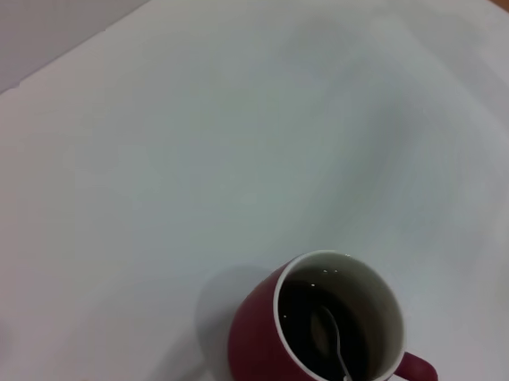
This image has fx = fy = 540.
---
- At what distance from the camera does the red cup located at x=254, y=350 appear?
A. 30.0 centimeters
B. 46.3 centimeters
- A
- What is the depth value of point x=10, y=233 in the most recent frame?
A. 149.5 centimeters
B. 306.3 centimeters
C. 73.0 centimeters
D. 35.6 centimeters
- D
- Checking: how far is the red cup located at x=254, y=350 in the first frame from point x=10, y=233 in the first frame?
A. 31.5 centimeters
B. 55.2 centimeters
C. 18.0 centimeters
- C
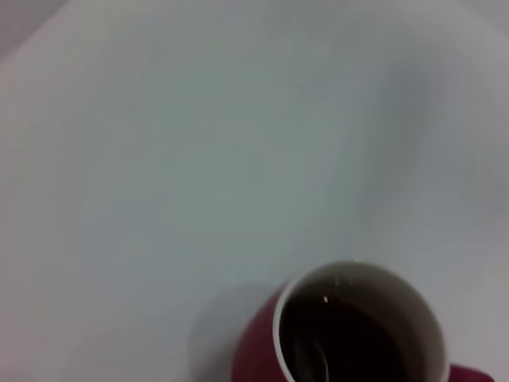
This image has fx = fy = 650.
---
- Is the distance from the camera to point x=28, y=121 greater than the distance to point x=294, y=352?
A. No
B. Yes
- B
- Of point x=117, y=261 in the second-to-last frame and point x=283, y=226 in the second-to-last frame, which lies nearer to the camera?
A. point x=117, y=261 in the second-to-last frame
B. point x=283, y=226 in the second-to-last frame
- A
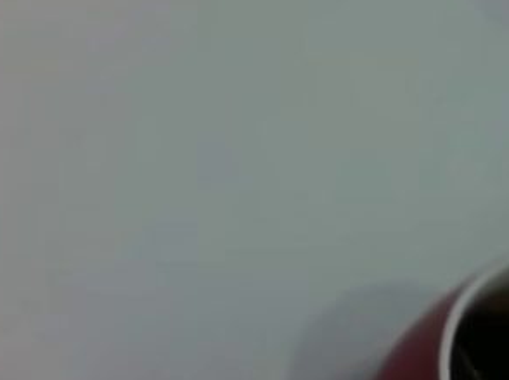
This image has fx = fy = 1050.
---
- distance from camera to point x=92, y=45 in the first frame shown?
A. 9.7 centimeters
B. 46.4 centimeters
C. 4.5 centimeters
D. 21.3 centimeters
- B
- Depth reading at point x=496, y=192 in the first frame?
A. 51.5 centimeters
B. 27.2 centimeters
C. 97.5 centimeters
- A
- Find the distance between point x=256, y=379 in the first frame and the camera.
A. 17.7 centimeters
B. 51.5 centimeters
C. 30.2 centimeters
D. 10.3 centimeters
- C
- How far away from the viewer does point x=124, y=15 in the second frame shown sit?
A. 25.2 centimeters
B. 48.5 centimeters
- B
